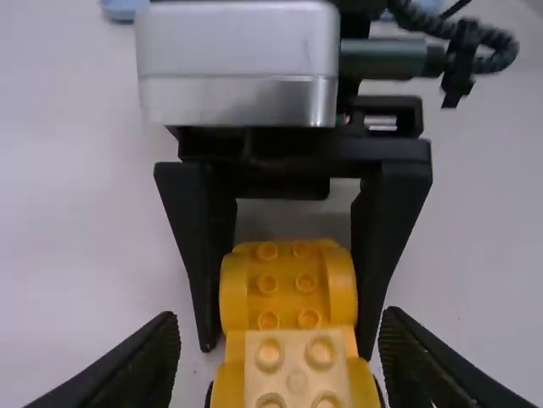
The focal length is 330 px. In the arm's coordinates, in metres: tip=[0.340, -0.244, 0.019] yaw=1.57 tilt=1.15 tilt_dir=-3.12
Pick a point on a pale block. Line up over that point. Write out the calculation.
Pale block: pixel (296, 377)
Going straight down, the gripper lands at: (283, 342)
Gap right in the picture: about 0.004 m
Gap up in the picture: about -0.010 m
Picture right, in the arm's axes = (cos(yaw), sin(yaw)) = (cos(1.57), sin(1.57)) = (0.001, 1.000)
Picture up, in the arm's axes = (-sin(yaw), cos(yaw)) = (-1.000, 0.001)
Move = gap right * picture right + gap up * picture up = 0.004 * (0.001, 1.000) + (-0.010) * (-1.000, 0.001) = (0.010, 0.004) m
Target = tip + move = (0.340, -0.244) + (0.010, 0.004) = (0.350, -0.240) m
Distance to move = sqrt(0.010^2 + 0.004^2) = 0.011 m
Lined up before the move (within 0.02 m)? 0.011 < 0.02, so yes
